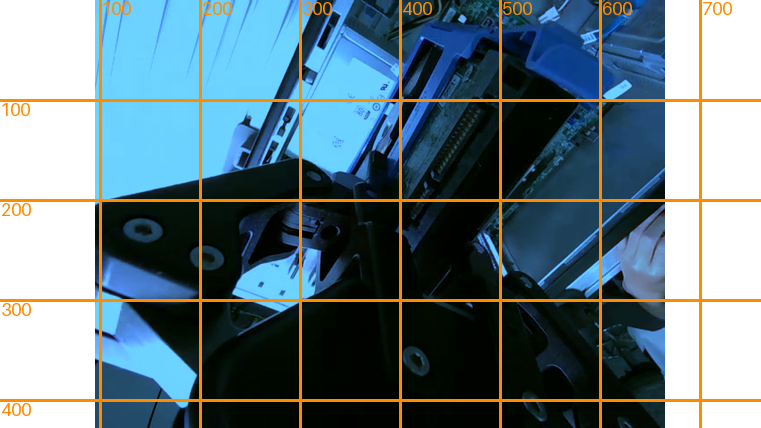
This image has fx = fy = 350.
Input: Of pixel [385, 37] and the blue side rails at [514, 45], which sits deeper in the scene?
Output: Pixel [385, 37]
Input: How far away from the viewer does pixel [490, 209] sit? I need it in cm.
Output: 11.6 cm
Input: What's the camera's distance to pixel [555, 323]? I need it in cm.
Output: 10.8 cm
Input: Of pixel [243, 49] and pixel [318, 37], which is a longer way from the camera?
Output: Pixel [243, 49]
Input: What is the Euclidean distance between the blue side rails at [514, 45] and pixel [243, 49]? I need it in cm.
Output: 39.4 cm
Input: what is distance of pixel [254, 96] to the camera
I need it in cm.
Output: 44.4 cm
